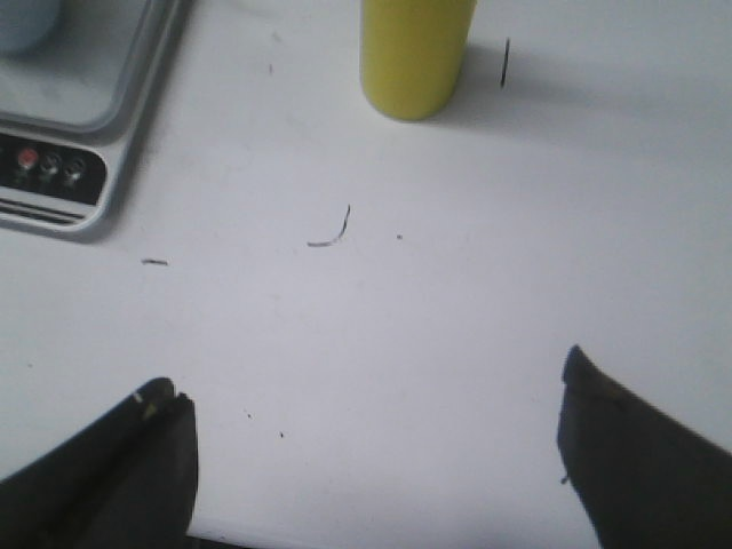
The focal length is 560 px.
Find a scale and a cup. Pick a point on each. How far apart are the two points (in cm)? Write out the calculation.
Scale: pixel (77, 92), depth ≈ 33.9 cm
Cup: pixel (413, 39), depth ≈ 30.3 cm
Offset in the image plane ≈ 19.8 cm
Depth offset = 33.9 − 30.3 = 3.6 cm
Straight-line distance = √(offset in the image plane² + depth offset²) = √(19.8² + 3.6²) = 20.1 cm
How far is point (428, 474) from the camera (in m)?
0.300
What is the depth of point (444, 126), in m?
0.373
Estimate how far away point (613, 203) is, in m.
0.355
